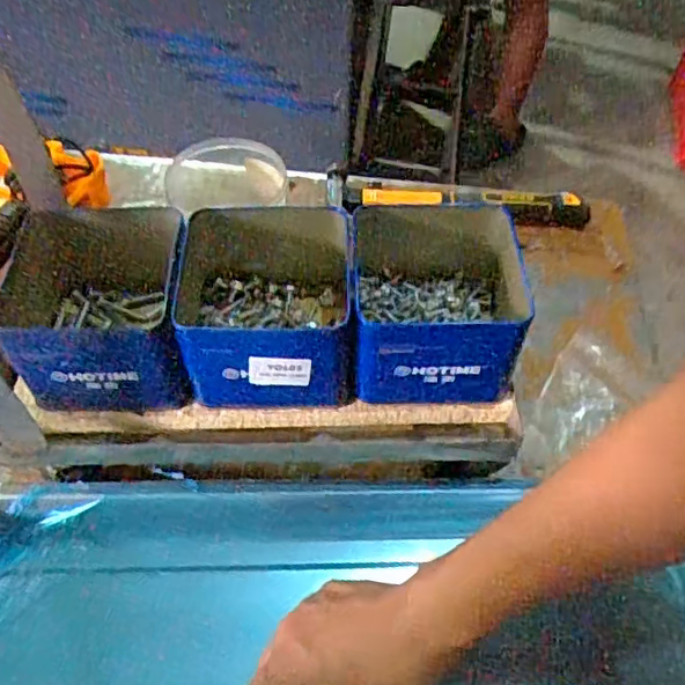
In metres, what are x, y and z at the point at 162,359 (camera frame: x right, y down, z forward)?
(-0.122, 0.011, 0.460)

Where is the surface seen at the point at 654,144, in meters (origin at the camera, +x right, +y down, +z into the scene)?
(0.864, -0.550, 1.879)

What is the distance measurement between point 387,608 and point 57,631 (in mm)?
240

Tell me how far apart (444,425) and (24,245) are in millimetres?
325

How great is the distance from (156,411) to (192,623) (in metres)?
0.155

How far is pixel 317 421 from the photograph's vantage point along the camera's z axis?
1.601 ft

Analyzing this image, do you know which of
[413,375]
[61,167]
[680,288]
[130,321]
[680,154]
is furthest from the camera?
[680,154]

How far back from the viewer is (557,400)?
584 millimetres

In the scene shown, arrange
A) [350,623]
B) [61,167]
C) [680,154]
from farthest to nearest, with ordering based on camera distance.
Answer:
[680,154]
[61,167]
[350,623]

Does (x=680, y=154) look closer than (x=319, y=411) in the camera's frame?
No

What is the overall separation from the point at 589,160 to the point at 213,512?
173.8 cm

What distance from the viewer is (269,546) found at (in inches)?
19.46

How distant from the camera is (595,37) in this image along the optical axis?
7.982ft

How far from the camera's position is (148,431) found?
1.602 feet

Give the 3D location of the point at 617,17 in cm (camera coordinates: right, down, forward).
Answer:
(96.2, -113.7, 237.6)

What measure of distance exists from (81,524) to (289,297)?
0.223m

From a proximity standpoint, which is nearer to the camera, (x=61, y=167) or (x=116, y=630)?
(x=116, y=630)

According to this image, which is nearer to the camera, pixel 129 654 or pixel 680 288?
pixel 129 654

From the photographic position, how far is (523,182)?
1936 millimetres

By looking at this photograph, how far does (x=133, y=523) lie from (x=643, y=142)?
183.7cm

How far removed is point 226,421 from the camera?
484mm

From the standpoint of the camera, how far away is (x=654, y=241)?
162.4 centimetres

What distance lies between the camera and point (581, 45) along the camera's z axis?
8.002 feet
